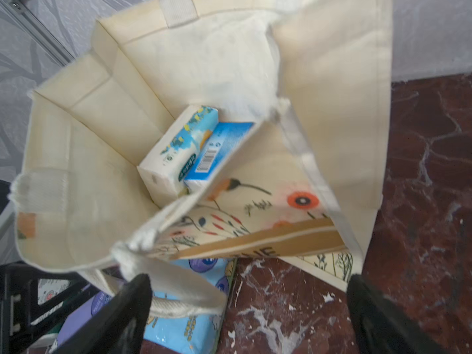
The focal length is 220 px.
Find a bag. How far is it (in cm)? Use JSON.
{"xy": [249, 19], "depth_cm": 24.5}
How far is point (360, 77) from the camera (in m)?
0.158
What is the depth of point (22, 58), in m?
0.609
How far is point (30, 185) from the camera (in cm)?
18.4
